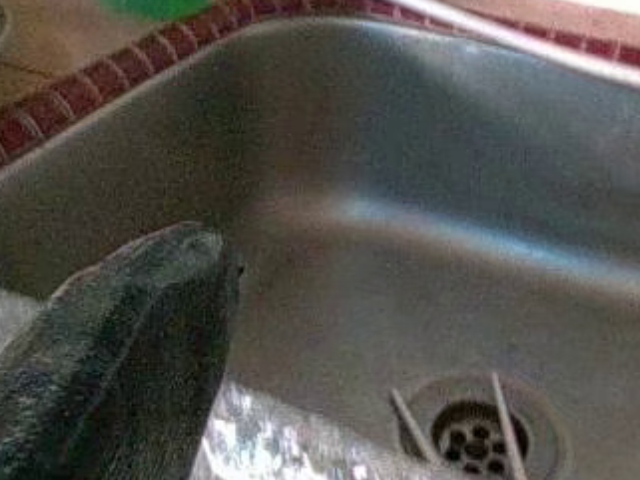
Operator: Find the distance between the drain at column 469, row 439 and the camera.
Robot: 41.7 cm
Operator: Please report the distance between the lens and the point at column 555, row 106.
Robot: 44.7 cm
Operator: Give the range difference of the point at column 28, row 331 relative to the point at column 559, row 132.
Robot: -38.1 cm
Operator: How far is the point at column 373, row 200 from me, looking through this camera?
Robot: 52.4 cm
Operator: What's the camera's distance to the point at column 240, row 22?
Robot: 45.4 cm
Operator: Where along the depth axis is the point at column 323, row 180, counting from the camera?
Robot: 51.9 cm
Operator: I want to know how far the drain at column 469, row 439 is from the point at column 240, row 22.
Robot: 26.1 cm
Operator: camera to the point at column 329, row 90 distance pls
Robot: 48.8 cm
